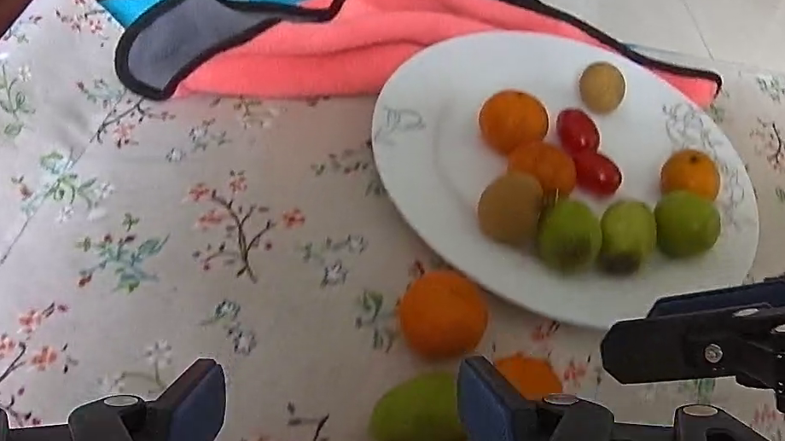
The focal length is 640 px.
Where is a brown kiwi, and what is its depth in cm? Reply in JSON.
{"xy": [510, 205], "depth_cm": 25.8}
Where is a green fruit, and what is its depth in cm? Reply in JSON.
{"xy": [415, 426], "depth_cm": 19.6}
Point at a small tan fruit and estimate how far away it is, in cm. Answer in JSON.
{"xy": [601, 88], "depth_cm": 32.5}
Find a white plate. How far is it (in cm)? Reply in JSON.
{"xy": [411, 141], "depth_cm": 30.1}
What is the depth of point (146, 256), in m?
0.26
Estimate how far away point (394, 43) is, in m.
0.35
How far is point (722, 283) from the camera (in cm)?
25.1
